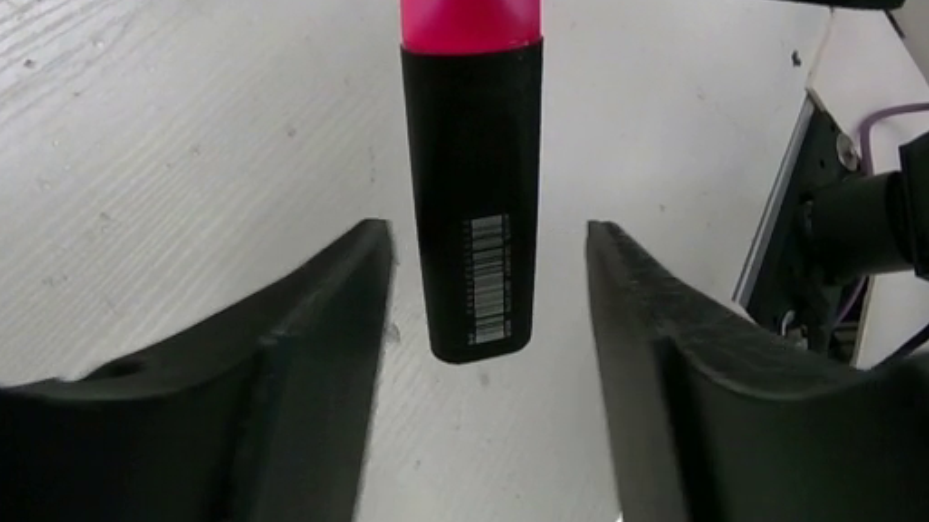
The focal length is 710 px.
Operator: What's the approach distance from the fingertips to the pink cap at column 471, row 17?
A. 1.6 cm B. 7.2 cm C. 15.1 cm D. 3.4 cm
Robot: A
